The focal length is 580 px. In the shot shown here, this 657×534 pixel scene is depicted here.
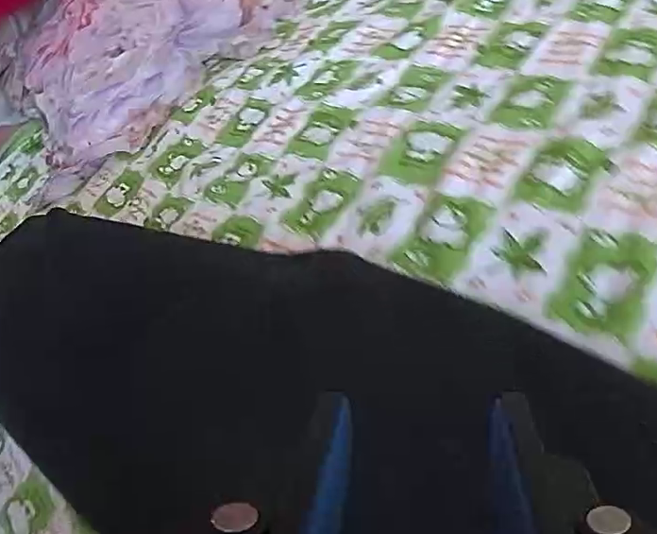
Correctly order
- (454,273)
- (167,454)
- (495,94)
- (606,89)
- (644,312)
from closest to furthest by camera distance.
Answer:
(644,312) → (167,454) → (454,273) → (606,89) → (495,94)

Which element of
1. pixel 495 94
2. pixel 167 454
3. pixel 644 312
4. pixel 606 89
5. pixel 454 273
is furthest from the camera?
pixel 495 94

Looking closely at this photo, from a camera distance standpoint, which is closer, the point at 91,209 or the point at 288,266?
the point at 288,266

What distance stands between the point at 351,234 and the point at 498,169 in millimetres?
77

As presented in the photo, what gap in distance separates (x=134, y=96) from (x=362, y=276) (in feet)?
1.176

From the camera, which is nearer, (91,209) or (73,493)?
(73,493)

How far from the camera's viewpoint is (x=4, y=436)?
0.312 meters

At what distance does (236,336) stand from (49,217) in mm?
210

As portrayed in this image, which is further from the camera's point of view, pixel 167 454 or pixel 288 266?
pixel 288 266

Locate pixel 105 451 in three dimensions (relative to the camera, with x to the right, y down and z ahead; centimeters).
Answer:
(-9.8, 7.8, 22.8)

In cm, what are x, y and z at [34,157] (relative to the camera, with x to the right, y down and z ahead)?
(-32.6, -11.6, 56.9)

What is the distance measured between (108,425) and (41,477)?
0.282 ft

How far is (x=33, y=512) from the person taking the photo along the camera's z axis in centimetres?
25.9

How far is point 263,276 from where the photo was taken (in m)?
0.255

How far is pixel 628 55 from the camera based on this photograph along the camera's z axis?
0.266 metres

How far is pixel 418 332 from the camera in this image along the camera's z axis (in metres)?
0.205

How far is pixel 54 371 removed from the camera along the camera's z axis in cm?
26.8

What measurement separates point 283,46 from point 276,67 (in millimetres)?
38

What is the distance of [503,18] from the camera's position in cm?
33.7

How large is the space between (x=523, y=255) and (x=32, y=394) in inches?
9.72

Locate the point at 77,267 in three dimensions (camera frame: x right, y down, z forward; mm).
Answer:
(-145, 1, 311)

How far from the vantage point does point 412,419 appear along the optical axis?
0.183m

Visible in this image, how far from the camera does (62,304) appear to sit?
0.971 ft
